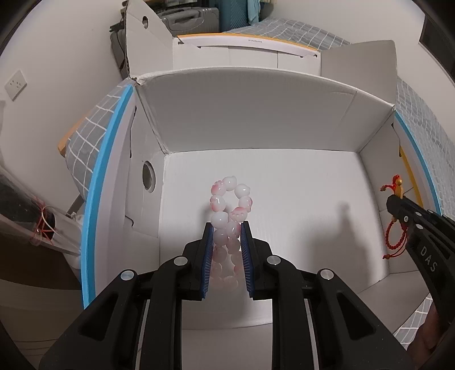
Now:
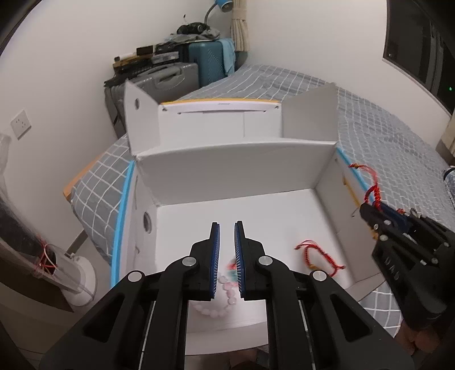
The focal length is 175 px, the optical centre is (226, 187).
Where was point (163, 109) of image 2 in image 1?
[180, 42]
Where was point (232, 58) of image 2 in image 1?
[256, 9]
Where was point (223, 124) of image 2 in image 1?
[252, 63]
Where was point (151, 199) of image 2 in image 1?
[157, 143]
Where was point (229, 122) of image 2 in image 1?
[260, 62]
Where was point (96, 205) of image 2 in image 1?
[88, 156]
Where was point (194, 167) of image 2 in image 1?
[223, 97]
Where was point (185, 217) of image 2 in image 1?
[202, 169]
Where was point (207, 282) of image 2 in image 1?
on the gripper
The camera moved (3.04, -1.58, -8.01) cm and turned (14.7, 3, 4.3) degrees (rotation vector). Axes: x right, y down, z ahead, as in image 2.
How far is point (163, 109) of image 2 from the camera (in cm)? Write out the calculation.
Same point in image 1: (180, 42)
Lens distortion: too large to triangulate
Depth by eye ≈ 40.8 cm
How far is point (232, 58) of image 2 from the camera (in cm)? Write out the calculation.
Same point in image 1: (256, 9)
Lens distortion: too large to triangulate
Depth by eye ≈ 93.0 cm
